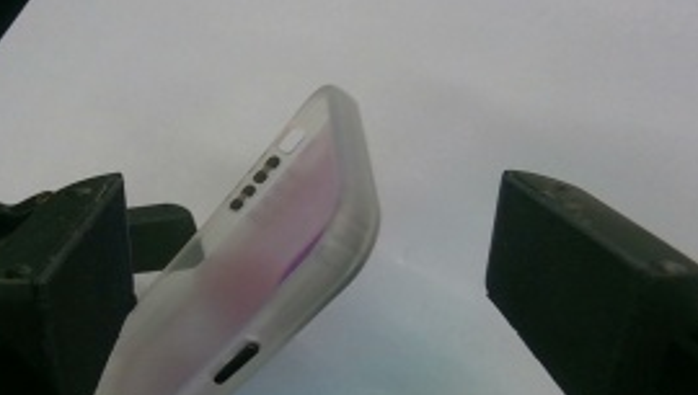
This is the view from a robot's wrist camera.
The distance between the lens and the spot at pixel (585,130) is 222 millimeters.
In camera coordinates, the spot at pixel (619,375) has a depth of 79 millimeters.
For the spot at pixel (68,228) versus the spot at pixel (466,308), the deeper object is the spot at pixel (466,308).
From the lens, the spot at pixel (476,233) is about 219 millimeters away.
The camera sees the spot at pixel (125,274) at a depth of 97 millimeters.
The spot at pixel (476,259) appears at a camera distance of 215 millimeters.
